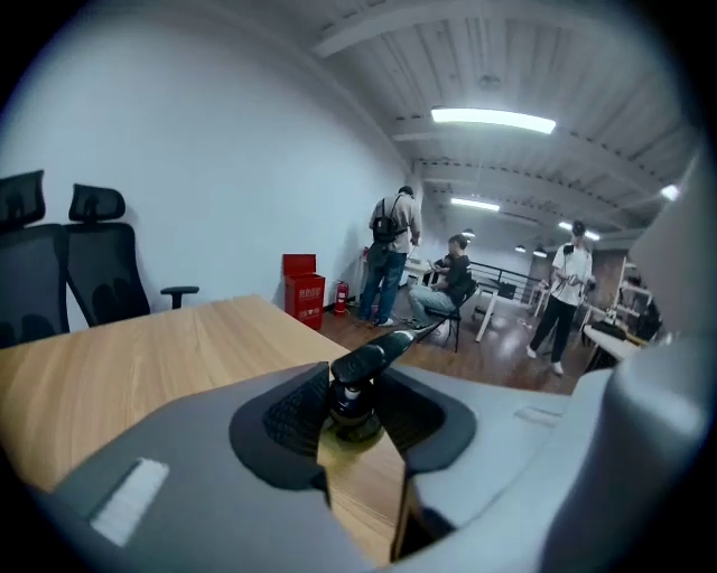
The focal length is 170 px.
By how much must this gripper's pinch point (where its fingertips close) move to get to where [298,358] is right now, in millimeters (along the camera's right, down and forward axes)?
(-110, 79, 170)

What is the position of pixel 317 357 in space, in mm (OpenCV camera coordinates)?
(-70, 134, 293)

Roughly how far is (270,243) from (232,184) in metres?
0.48

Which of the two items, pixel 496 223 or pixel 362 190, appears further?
pixel 496 223

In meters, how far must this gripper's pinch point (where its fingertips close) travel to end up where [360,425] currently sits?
0.04

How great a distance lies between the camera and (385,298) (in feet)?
5.92

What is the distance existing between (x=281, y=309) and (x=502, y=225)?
5.20 metres

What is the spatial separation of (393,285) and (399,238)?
497 mm

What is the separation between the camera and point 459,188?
10.921 ft

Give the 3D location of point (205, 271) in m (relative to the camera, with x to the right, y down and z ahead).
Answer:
(-0.901, -0.082, 0.815)

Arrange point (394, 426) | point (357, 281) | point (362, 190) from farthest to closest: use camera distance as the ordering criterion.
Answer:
point (357, 281) > point (362, 190) > point (394, 426)

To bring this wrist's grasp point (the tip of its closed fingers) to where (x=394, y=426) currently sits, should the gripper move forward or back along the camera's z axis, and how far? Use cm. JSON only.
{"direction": "back", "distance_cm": 2.8}

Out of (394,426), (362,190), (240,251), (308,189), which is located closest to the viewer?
(394,426)

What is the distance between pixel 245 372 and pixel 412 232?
1753 mm

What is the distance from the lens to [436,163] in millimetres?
2733

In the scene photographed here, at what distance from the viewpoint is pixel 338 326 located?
168.6 cm

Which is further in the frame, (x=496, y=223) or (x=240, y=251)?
(x=496, y=223)

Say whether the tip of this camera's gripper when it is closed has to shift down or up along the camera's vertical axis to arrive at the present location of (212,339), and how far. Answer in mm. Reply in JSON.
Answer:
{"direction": "down", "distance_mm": 55}

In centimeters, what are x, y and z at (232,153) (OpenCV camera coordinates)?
(-73.1, -78.0, 71.4)

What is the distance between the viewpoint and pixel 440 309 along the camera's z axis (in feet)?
4.81

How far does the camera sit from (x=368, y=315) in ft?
6.31

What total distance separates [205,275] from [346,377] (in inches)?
45.89

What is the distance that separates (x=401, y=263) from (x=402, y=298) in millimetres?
1095

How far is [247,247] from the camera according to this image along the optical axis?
3.312ft

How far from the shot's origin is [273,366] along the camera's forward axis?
24.8 centimetres

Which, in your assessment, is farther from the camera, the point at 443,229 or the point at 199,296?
the point at 443,229

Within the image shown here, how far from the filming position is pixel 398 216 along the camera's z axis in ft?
5.13
